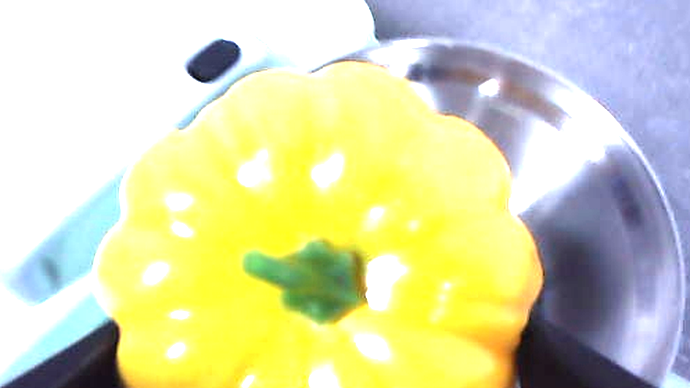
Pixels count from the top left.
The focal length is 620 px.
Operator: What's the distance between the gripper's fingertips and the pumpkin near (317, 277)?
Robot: Roughly 28 mm
